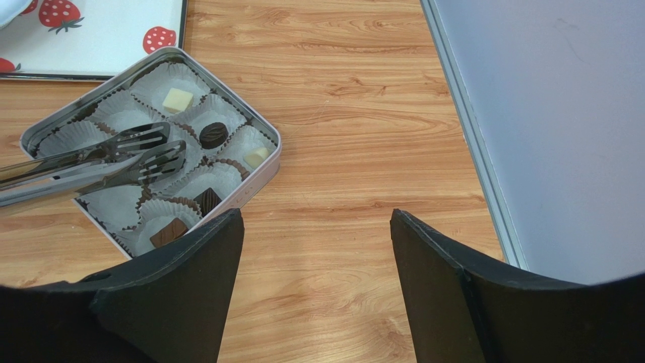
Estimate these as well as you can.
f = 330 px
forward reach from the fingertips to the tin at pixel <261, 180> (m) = 0.143
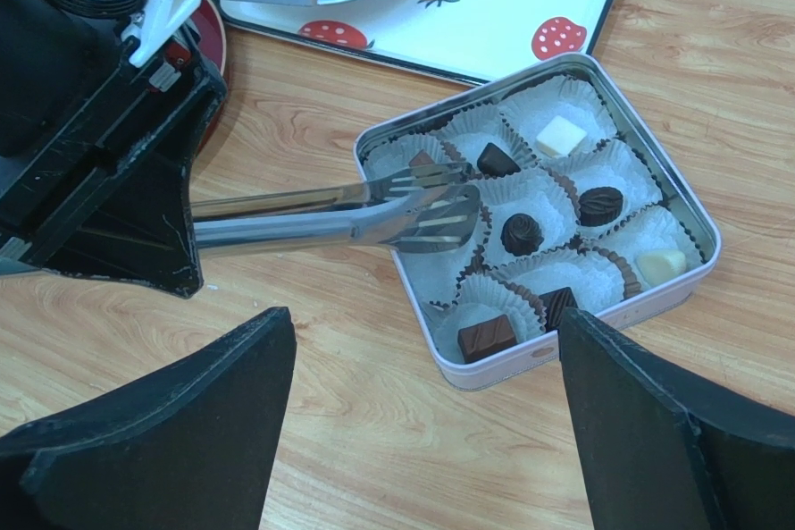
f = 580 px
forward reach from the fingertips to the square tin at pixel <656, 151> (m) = 0.209
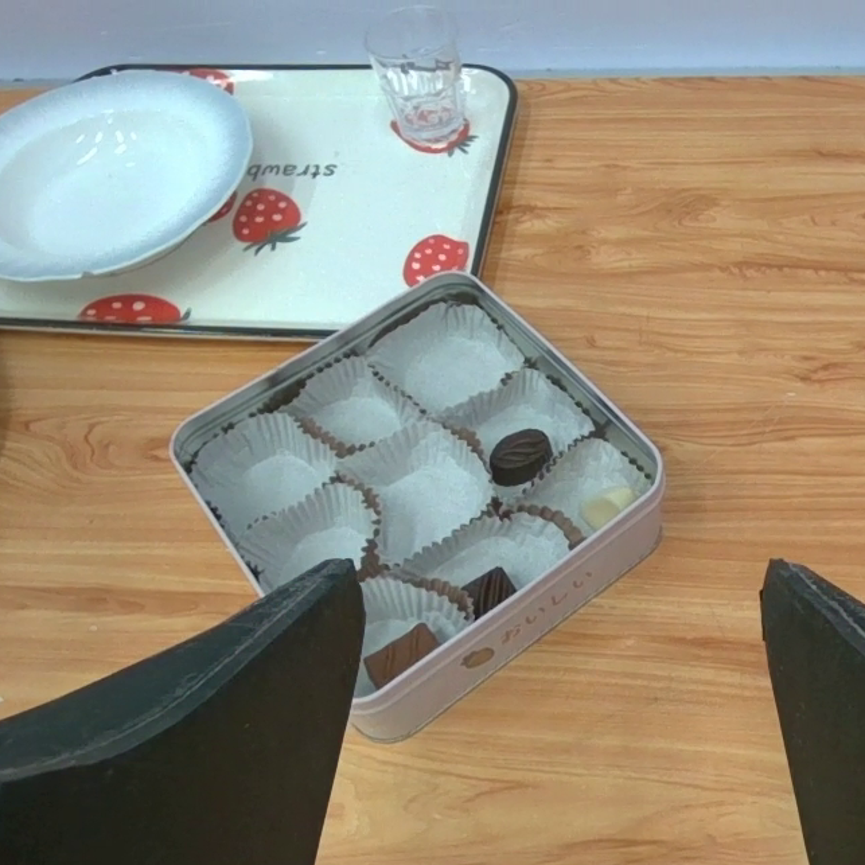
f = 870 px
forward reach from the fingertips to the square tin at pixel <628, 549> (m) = 0.157
